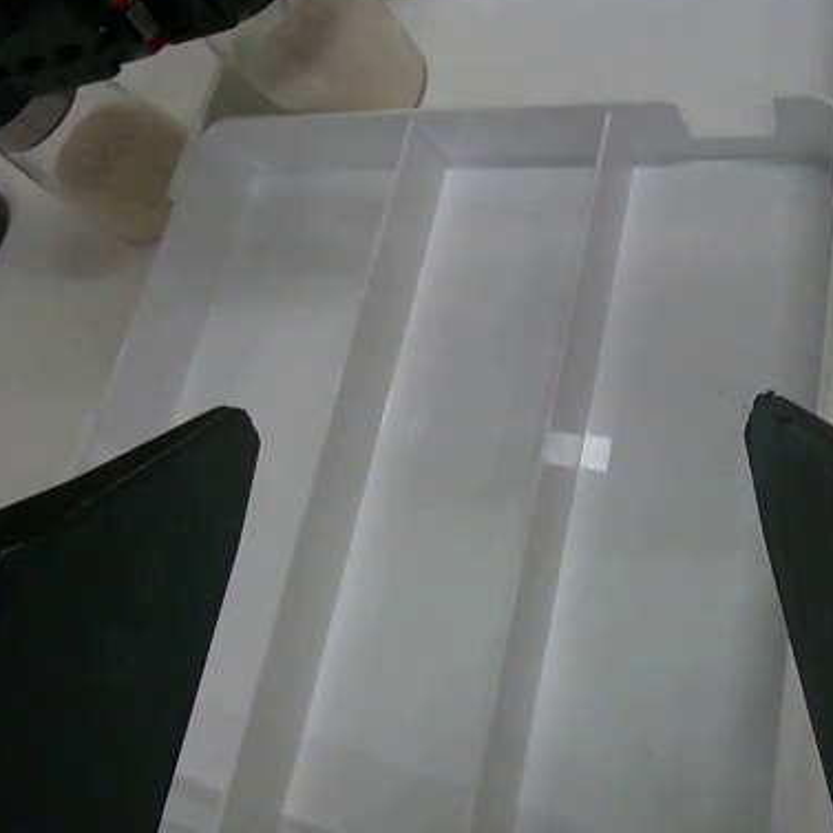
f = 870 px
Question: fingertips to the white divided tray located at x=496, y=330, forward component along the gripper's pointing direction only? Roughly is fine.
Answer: The approach depth from the fingertips to the white divided tray located at x=496, y=330 is about 12 centimeters.

